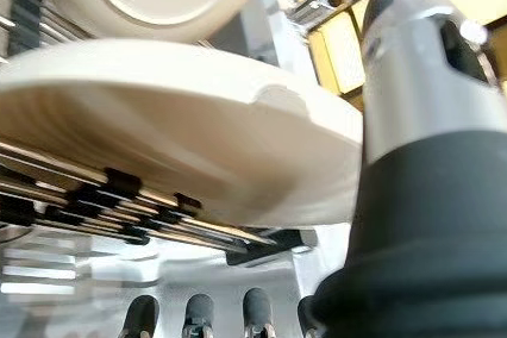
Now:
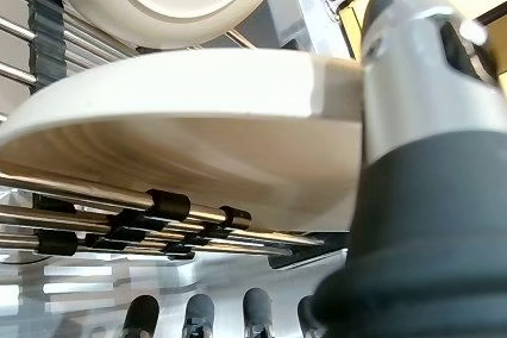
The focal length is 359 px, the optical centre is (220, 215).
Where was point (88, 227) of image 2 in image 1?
[46, 198]
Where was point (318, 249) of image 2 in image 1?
[270, 247]
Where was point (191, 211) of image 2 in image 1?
[143, 192]
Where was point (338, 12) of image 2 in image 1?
[307, 36]
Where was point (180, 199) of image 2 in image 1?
[134, 179]
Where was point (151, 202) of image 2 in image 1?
[106, 179]
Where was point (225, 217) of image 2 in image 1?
[177, 203]
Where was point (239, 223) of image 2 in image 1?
[189, 209]
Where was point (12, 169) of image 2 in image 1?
out of view
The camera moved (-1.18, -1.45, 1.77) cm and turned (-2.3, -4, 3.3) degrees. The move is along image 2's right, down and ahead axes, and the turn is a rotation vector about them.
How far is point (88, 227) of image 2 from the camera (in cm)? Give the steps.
Same point in image 1: (46, 198)
Lens distortion: small
Corrected for the turn = (46, 198) rotated by (2.3, 4, -3.3) degrees = (75, 193)
Shift in y = 193 - 227 = -34 px
Pixels from centre = 193 - 215 = -22 px
Depth = (focal length · move down - pixels from centre · move ahead) / shift = (359 · (-1.45) - (-22) · 1.77) / (-34) = (-520.55 - (-38.94)) / (-34) = -481.61 / (-34) = 14.2 cm
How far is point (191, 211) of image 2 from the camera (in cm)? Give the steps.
Same point in image 1: (143, 192)
Lens distortion: small
Corrected for the turn = (143, 192) rotated by (2.3, 4, -3.3) degrees = (167, 182)
Shift in y = 182 - 211 = -29 px
Pixels from centre = 182 - 215 = -33 px
Depth = (focal length · move down - pixels from centre · move ahead) / shift = (359 · (-1.45) - (-33) · 1.77) / (-29) = (-520.55 - (-58.41)) / (-29) = -462.14 / (-29) = 15.9 cm
